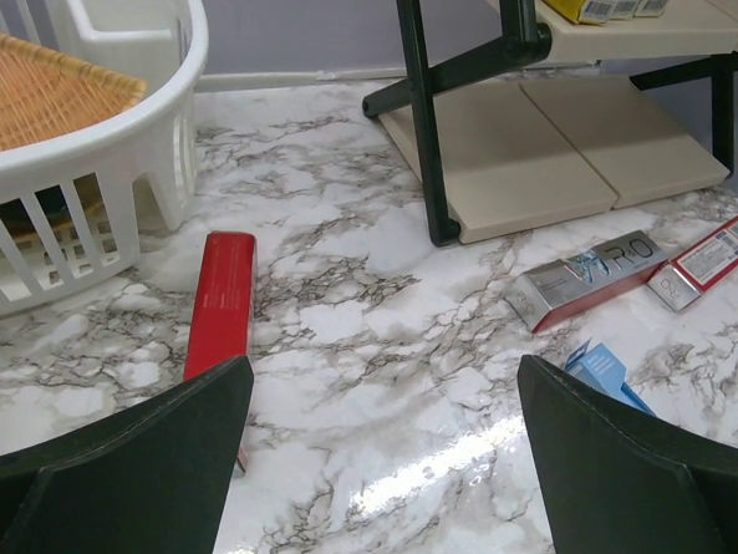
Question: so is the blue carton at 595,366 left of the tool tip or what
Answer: no

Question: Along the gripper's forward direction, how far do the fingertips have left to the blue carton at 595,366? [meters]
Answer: Moving straight along its axis, the tool tip reaches the level of the blue carton at 595,366 after 0.154 meters.

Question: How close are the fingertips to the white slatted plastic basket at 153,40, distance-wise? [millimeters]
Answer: The distance separating the white slatted plastic basket at 153,40 from the fingertips is 450 millimeters.

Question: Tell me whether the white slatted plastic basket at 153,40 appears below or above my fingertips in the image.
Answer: In the image, the white slatted plastic basket at 153,40 is above the fingertips.

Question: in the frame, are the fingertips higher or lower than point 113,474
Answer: In the frame, the fingertips appear higher than point 113,474.

